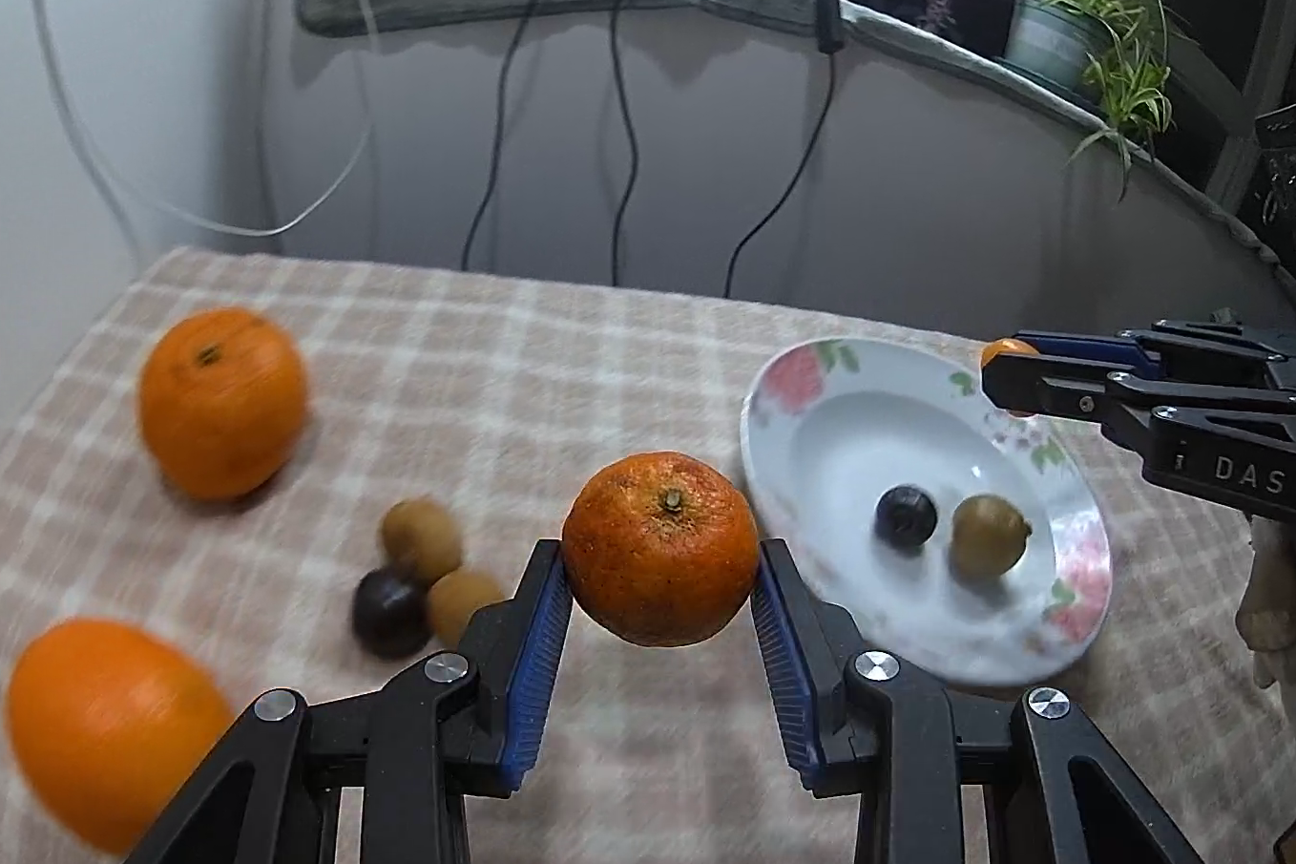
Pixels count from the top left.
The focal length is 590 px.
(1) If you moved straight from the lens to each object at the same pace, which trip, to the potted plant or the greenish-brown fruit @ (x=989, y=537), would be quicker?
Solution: the greenish-brown fruit
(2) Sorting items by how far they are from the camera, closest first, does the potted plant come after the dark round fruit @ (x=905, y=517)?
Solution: yes
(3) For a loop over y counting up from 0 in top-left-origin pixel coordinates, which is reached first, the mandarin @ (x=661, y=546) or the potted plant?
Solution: the potted plant
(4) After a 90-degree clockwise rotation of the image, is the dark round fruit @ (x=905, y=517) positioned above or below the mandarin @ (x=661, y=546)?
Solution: below
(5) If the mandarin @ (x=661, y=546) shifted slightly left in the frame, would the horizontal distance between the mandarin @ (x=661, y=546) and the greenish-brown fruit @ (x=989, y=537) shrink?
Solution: no
